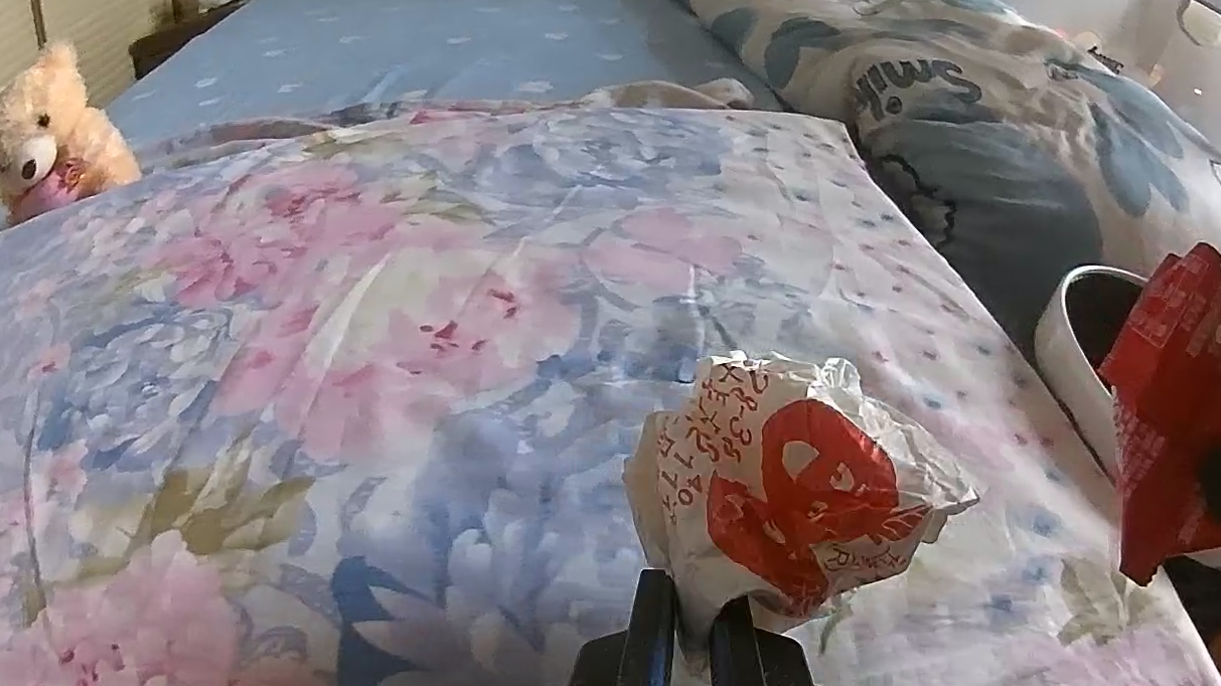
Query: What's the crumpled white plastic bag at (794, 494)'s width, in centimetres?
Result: approx. 5.7 centimetres
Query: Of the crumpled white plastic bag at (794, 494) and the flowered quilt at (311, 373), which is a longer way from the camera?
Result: the flowered quilt
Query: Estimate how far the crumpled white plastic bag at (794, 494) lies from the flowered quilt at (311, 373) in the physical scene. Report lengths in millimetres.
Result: approx. 195 millimetres
